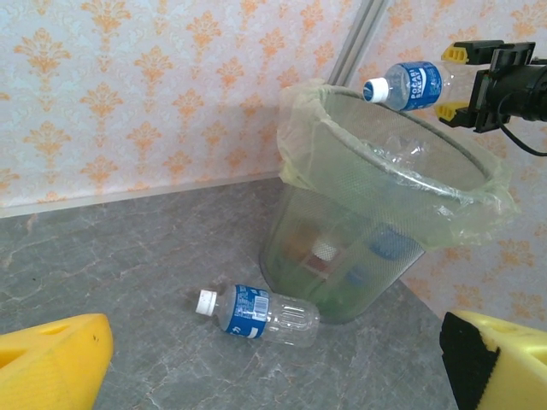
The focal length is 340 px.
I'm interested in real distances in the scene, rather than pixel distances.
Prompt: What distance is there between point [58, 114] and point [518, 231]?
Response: That's roughly 74.5 centimetres.

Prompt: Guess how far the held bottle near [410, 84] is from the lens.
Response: 42.2 centimetres, roughly.

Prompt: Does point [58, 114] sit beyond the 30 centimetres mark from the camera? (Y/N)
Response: Y

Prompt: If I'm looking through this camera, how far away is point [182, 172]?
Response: Point [182, 172] sits about 68.4 centimetres away.

